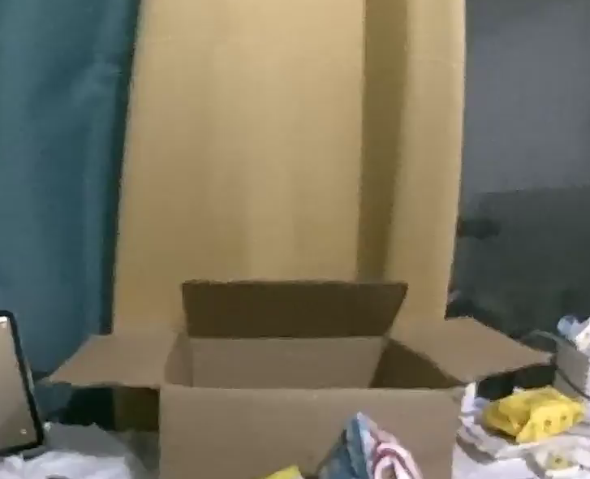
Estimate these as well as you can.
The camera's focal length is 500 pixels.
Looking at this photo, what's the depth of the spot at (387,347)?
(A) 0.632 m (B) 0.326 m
A
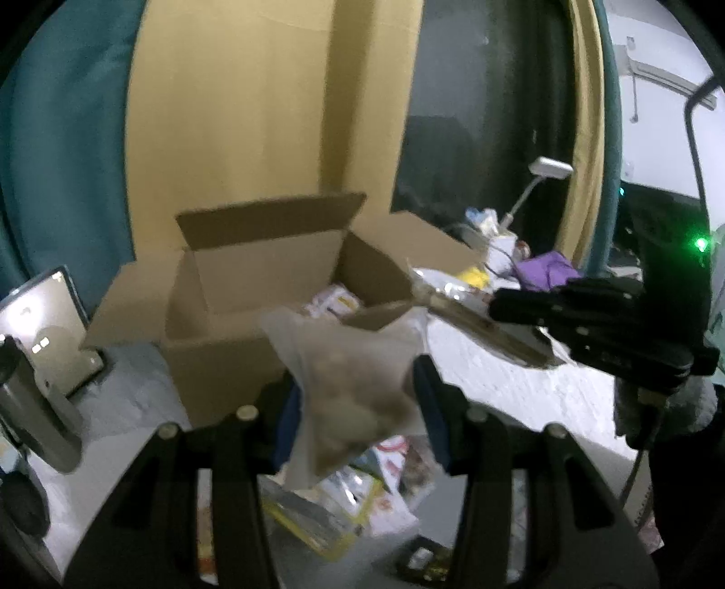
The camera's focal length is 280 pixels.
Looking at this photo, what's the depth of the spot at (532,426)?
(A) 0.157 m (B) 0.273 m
B
